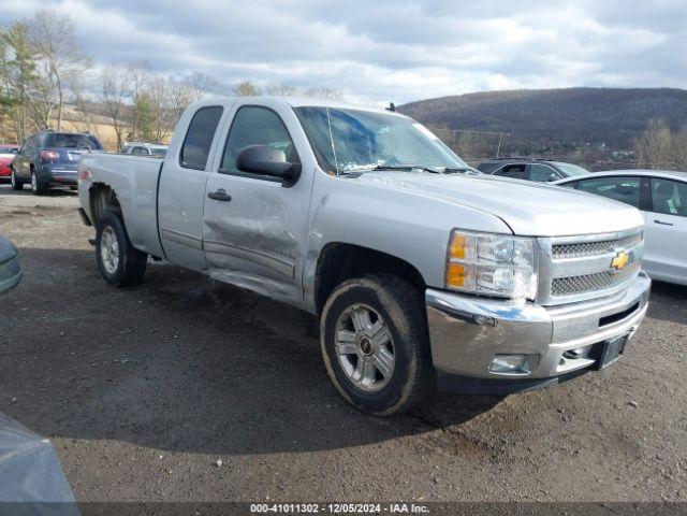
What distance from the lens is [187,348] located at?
428 centimetres

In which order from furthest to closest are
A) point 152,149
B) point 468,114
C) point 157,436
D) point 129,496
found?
1. point 468,114
2. point 152,149
3. point 157,436
4. point 129,496

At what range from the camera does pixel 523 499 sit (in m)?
2.61

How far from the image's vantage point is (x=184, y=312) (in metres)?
5.15

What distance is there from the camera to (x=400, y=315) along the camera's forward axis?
9.75 feet

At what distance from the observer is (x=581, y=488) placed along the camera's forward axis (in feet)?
8.87

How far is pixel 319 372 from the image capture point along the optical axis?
3.94 metres

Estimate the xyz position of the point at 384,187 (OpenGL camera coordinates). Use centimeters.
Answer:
(24, 41, -317)

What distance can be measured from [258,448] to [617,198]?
578cm

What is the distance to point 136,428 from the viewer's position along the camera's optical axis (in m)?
3.12

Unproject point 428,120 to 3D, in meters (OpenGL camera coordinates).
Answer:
(8.02, 12.86, -50.78)

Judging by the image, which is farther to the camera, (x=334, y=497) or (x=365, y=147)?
(x=365, y=147)

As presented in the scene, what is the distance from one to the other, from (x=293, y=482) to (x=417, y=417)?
3.21 feet

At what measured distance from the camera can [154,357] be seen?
4.09m

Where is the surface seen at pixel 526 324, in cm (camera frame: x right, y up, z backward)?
(89, -32, -262)

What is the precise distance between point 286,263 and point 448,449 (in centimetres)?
159

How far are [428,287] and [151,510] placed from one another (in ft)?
5.55

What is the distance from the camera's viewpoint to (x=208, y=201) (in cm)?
428

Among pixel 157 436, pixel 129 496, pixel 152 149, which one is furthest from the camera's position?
pixel 152 149

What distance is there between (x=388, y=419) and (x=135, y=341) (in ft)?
7.45

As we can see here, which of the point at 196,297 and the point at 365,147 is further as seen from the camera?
the point at 196,297

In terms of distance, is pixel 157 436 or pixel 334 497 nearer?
pixel 334 497

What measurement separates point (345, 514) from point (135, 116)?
174 feet
